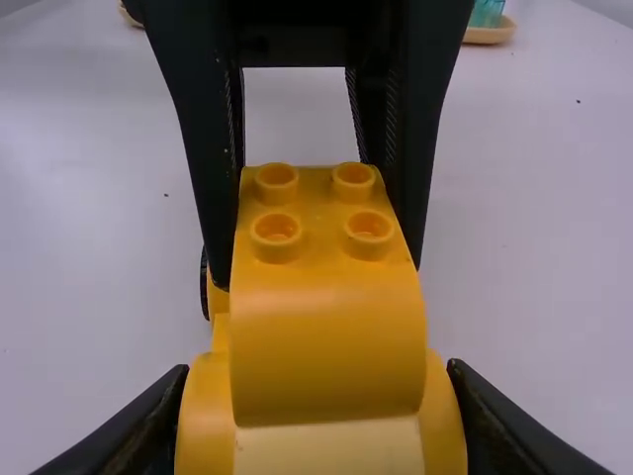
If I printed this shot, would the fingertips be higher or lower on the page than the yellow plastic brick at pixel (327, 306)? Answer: Lower
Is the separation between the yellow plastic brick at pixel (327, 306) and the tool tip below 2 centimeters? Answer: No
